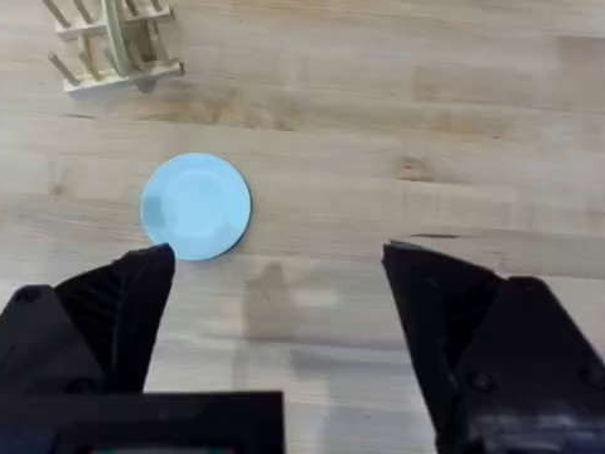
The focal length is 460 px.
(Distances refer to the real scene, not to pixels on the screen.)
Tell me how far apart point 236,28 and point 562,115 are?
37.5cm

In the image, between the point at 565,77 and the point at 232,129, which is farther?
the point at 565,77

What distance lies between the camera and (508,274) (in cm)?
49.8

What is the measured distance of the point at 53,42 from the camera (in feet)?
1.633

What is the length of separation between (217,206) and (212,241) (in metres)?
0.038

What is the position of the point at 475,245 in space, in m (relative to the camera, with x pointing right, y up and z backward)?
(0.182, -0.019, -0.497)

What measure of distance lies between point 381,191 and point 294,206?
0.095 meters

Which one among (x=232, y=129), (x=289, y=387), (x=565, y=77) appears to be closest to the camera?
(x=289, y=387)

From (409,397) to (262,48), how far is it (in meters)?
0.403

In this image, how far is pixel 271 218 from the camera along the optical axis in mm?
487

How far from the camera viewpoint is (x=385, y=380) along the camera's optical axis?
0.473m

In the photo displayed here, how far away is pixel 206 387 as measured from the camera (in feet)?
1.512

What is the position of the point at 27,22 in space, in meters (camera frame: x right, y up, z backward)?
(-0.311, 0.232, -0.499)

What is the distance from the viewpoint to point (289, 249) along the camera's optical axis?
48.4cm

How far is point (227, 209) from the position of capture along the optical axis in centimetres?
47.9

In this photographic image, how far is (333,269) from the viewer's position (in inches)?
19.07

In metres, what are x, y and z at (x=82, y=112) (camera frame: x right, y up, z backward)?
(-0.241, 0.125, -0.489)

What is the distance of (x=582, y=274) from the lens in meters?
0.501

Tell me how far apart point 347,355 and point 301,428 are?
0.277ft

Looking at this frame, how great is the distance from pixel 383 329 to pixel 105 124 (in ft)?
1.210

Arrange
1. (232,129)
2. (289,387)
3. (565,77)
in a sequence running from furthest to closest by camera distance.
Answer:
(565,77) → (232,129) → (289,387)

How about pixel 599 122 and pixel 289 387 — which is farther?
pixel 599 122

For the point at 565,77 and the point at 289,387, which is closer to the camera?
the point at 289,387
